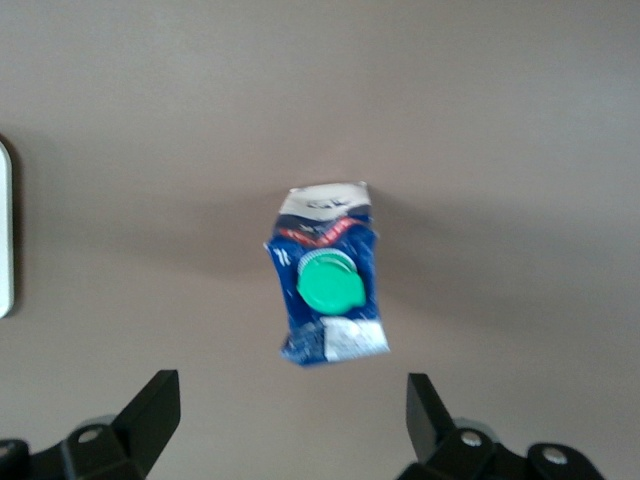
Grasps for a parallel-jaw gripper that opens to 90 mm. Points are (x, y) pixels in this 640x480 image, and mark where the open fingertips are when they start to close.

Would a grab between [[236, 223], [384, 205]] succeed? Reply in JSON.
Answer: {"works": false, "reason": "slips"}

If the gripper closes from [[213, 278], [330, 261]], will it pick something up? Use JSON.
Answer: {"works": false, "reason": "finger_hits_object"}

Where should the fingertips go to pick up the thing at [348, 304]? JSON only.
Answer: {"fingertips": [[272, 292], [391, 277]]}

